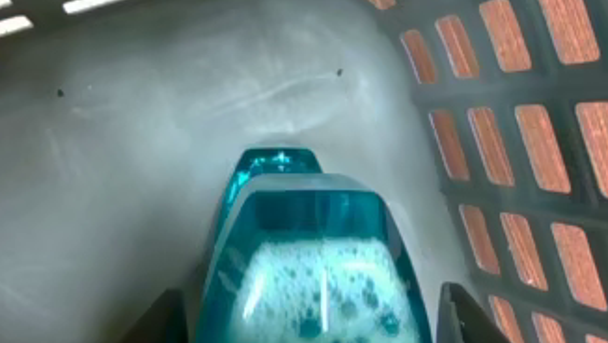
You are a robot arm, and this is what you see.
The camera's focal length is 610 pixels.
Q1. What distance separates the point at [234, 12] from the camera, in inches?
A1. approximately 8.1 inches

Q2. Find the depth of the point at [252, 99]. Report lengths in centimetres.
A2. approximately 21.7 centimetres

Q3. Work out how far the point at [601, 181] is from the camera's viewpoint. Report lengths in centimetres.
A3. approximately 14.4 centimetres

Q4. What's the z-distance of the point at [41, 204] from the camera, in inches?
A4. approximately 8.0 inches

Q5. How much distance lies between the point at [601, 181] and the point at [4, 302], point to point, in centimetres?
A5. approximately 18.4 centimetres

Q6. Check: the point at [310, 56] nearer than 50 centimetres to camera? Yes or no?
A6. yes

